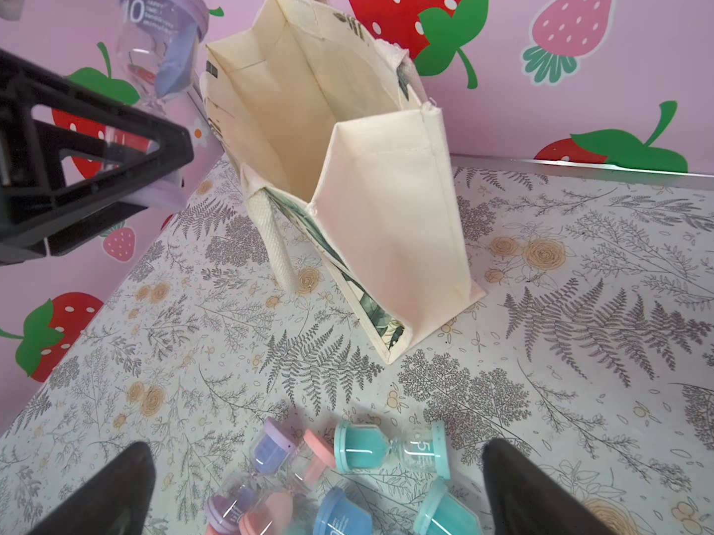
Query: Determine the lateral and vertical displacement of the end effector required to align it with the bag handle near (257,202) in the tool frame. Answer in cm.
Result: left 4.2 / up 2.6
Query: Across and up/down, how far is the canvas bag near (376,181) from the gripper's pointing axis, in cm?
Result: right 4.2 / up 3.4
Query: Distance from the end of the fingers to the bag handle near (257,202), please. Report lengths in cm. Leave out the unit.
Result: 16.7
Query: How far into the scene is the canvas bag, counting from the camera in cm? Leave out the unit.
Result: 24.3
